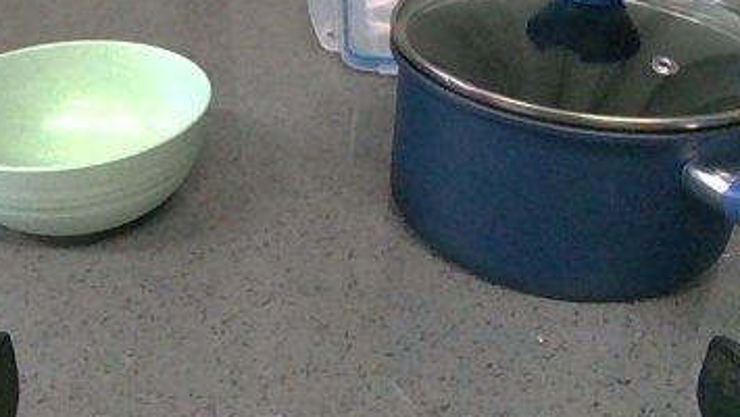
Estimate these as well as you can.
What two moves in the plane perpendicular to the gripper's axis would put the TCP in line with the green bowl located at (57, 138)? 4.9 inches left and 5.4 inches down
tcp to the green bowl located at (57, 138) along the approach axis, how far about 12.3 inches
